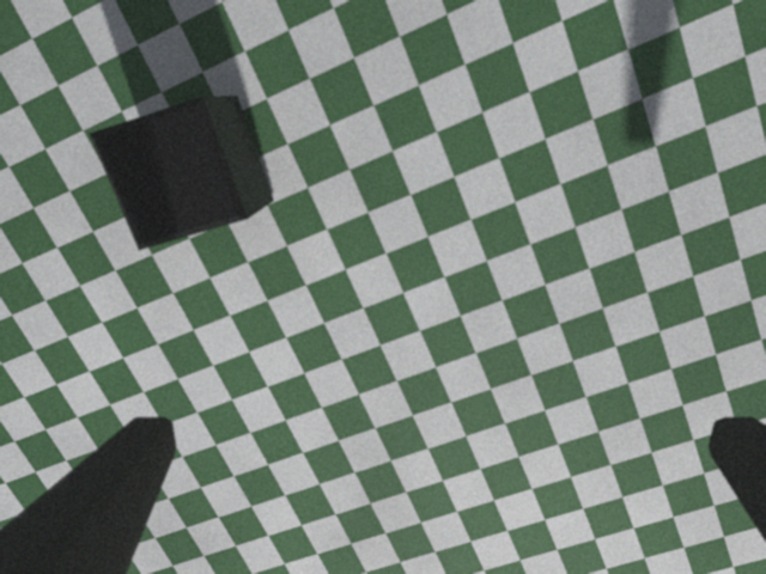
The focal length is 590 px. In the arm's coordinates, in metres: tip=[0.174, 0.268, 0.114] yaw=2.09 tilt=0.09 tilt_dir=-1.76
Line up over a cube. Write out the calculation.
Cube: at (183, 169)
Going straight down, the gripper lands at: (437, 332)
Gap right in the picture ≈ -0.048 m
Gap up in the picture ≈ 0.041 m
Picture right, in the arm's axes = (cos(yaw), sin(yaw)) = (cos(2.09), sin(2.09)) = (-0.496, 0.868)
Picture up, in the arm's axes = (-sin(yaw), cos(yaw)) = (-0.868, -0.496)
Move = gap right × picture right + gap up × picture up = -0.048 × (-0.496, 0.868) + 0.041 × (-0.868, -0.496) = (-0.012, -0.062) m
Target = tip + move = (0.174, 0.268) + (-0.012, -0.062) = (0.162, 0.206) m
Distance to move = √((-0.012)² + (-0.062)²) = 0.063 m
Already lined up (within 0.02 m)? 0.063 ≥ 0.02, so no
